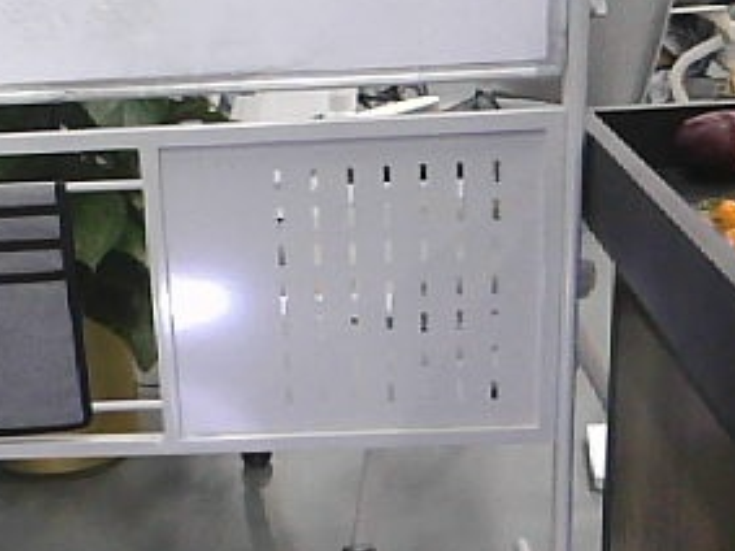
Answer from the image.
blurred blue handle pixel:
not in view
